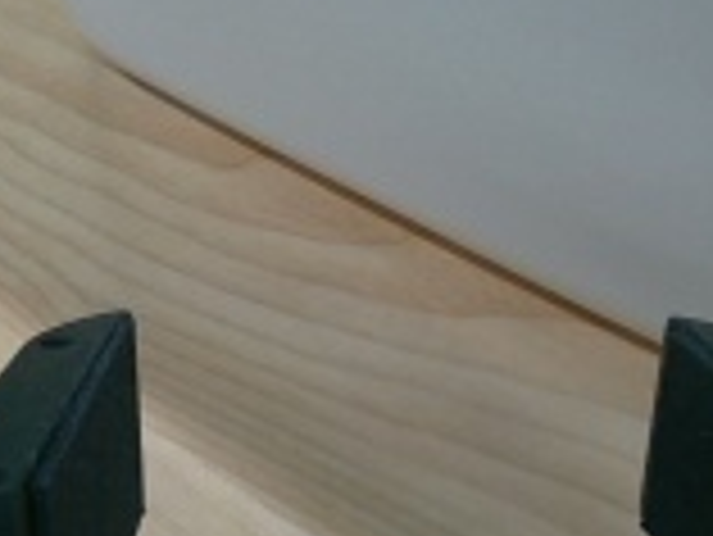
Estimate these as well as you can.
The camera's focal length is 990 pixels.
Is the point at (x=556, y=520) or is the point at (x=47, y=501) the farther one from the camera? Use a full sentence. Of the pair the point at (x=556, y=520) and the point at (x=47, y=501), the one farther out is the point at (x=556, y=520).
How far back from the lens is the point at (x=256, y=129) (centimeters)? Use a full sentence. In this image, the depth of the point at (x=256, y=129) is roughly 26.6 cm.
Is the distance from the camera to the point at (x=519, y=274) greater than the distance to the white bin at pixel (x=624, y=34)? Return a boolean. true
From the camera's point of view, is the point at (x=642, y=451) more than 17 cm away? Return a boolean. true
